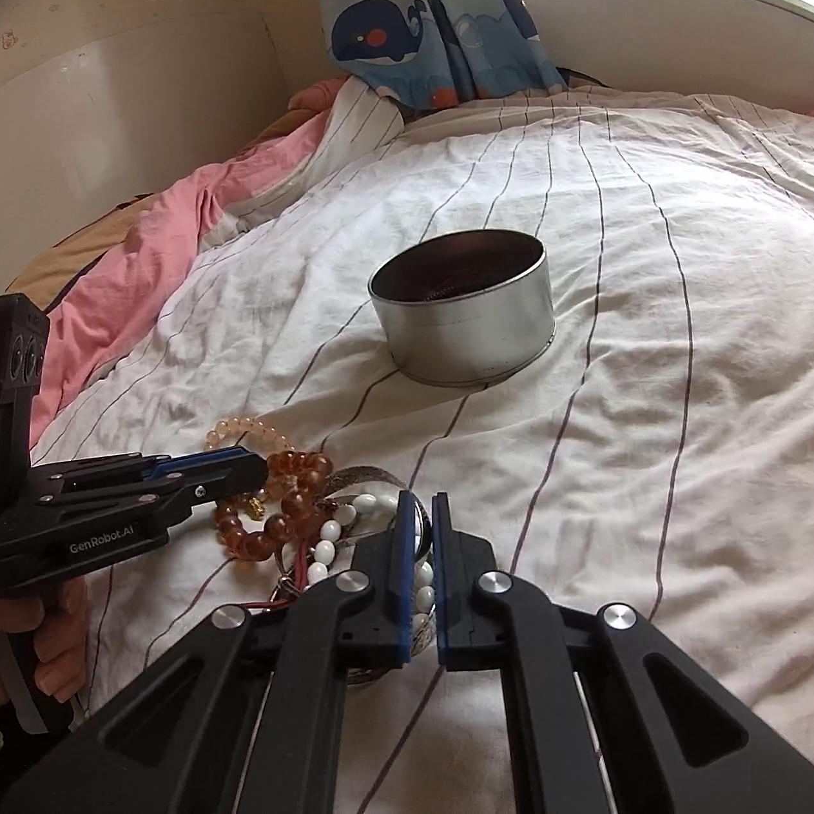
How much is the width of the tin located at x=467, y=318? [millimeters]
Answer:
About 90mm across.
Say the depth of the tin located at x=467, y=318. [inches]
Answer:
Estimated at 7.0in.
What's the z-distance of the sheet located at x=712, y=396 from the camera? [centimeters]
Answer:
The sheet located at x=712, y=396 sits about 14.7cm away.
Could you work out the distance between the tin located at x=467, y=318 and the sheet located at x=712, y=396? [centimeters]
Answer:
They're about 12.1cm apart.
